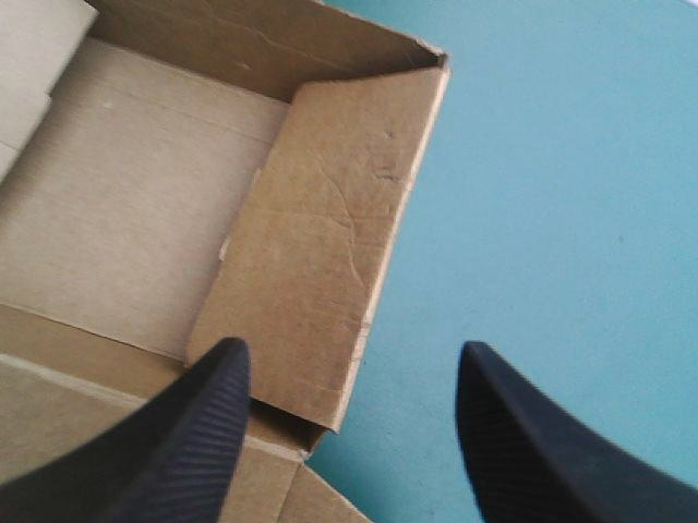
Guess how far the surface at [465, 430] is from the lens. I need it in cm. 11.4 cm
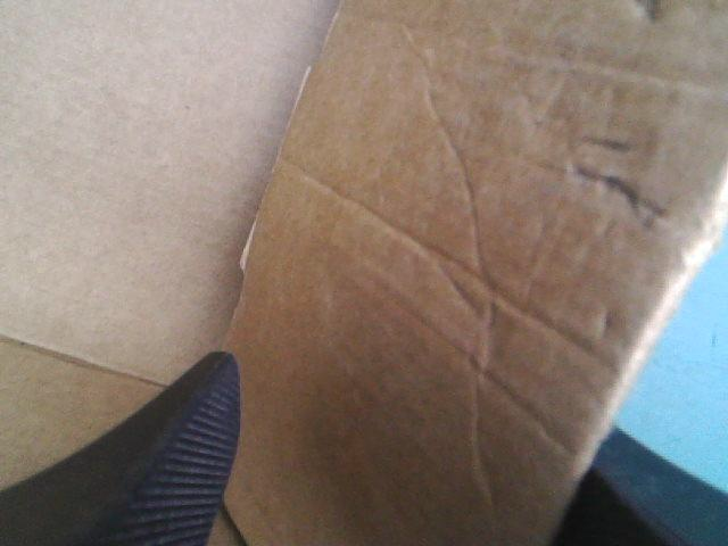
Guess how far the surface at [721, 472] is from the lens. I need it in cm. 19.6 cm
